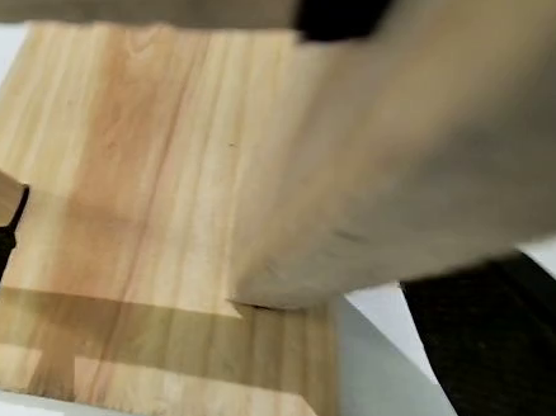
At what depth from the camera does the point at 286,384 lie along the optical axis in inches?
4.83

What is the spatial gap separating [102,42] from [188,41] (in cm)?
4.5

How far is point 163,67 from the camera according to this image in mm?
184

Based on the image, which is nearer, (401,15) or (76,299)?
(401,15)

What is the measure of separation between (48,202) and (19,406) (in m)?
0.077

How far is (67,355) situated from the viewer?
4.78 inches

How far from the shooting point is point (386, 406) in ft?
0.405

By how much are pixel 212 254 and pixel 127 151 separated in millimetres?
63

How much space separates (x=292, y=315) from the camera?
132 mm

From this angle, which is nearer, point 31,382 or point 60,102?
point 31,382

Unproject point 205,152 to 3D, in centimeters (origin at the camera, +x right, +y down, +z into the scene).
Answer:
(-3.1, -2.4, 16.2)

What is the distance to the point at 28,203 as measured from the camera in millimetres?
148

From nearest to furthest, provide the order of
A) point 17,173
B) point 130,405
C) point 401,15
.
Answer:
point 401,15
point 130,405
point 17,173

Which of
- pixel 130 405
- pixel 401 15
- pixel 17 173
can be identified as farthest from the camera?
pixel 17 173

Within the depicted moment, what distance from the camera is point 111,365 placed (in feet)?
0.397

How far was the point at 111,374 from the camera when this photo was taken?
120 millimetres

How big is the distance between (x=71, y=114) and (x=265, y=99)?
91 mm

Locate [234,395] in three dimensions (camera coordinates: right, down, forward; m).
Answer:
(-0.014, 0.060, 0.120)

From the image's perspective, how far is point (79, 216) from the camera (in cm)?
14.6

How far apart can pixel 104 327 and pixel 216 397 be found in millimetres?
45

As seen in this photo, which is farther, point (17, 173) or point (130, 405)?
point (17, 173)

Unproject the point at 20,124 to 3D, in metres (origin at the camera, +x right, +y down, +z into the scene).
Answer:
(-0.121, -0.039, 0.168)

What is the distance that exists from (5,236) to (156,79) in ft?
0.389
